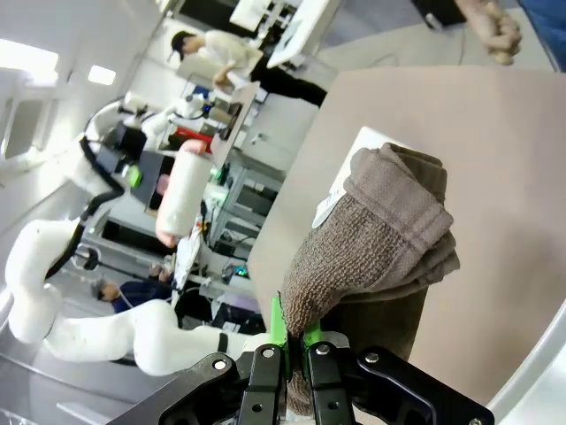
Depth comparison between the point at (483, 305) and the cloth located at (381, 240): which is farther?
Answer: The point at (483, 305) is farther.
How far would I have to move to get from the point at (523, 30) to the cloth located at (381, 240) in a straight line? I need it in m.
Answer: That's roughly 1.767m.
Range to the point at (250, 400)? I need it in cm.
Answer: The depth is 8.0cm.
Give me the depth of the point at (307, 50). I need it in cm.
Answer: 136.5cm.
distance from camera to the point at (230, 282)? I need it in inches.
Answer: 91.3in or so.
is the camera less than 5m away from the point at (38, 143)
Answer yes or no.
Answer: yes
